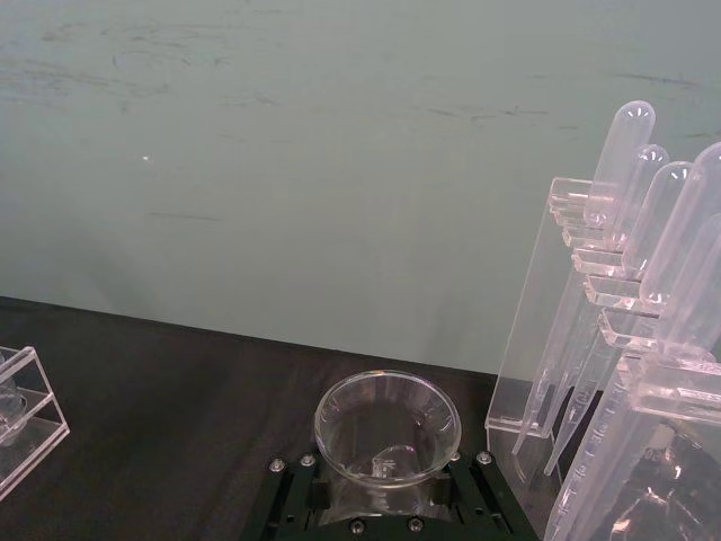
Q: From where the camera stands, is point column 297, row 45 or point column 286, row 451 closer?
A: point column 286, row 451
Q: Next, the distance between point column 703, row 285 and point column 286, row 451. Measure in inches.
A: 10.2
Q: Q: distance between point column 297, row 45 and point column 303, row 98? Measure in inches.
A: 2.3
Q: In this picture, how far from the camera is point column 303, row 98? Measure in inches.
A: 21.5
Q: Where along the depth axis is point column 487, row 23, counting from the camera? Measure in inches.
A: 18.4
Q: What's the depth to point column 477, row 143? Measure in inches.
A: 21.0
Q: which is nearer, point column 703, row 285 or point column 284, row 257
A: point column 703, row 285
